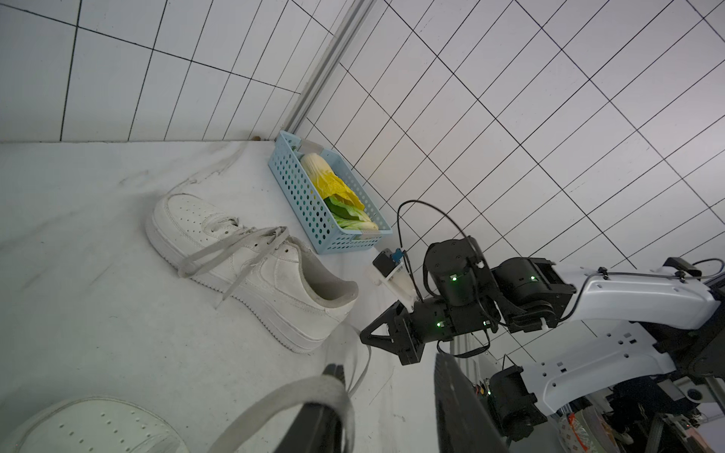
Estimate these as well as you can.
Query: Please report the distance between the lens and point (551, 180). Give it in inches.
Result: 22.8
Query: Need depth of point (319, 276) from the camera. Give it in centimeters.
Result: 35.2
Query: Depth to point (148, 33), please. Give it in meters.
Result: 0.329
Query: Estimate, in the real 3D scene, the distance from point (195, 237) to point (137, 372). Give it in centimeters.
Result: 13.2
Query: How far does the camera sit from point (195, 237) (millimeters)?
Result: 300
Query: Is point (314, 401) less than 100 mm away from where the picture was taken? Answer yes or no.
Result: yes
